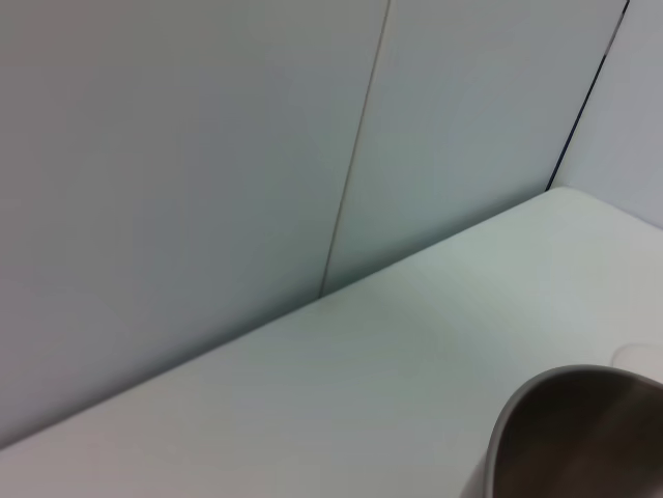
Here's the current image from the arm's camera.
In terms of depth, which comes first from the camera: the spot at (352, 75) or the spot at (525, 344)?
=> The spot at (352, 75).
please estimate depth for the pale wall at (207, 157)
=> 13.7 in.
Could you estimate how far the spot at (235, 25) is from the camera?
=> 12.4 in.
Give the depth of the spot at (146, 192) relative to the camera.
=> 13.0 in.
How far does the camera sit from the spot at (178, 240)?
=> 14.5 in.
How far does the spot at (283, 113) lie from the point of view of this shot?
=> 14.7 in.
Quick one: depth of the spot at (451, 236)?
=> 25.6 in.
